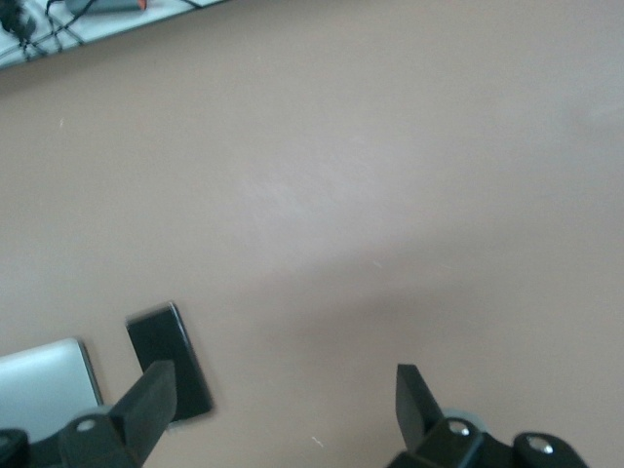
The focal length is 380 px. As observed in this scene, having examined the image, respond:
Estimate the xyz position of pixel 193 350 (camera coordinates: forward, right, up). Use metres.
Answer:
(0.512, -0.165, -0.157)

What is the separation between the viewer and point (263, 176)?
504mm

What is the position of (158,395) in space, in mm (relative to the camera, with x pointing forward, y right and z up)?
(135, -56, -58)

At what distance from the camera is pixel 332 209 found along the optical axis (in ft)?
1.649

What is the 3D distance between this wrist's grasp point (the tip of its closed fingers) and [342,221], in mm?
352

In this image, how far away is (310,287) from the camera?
0.506 metres

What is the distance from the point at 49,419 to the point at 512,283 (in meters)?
0.645

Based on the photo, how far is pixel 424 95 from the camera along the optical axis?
489mm

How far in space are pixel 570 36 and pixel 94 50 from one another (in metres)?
0.630

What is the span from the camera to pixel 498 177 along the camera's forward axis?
48.7 cm

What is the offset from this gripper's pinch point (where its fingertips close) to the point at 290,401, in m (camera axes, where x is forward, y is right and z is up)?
(0.345, -0.022, -0.165)

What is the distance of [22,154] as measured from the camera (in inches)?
20.31

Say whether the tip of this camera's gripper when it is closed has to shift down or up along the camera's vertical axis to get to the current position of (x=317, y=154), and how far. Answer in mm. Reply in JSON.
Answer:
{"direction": "up", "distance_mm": 167}

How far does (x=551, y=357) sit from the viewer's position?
1.606ft

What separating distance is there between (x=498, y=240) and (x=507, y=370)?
0.173 metres

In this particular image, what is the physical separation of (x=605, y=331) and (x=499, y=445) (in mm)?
505

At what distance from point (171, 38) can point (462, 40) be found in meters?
0.387

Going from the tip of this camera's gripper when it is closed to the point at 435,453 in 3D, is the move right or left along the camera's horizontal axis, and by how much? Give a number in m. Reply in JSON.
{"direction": "right", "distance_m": 0.041}

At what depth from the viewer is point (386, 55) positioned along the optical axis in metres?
0.491

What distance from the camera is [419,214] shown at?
497 mm

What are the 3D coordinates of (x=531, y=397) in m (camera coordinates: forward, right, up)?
(0.491, 0.285, -0.213)

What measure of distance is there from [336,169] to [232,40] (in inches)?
8.76
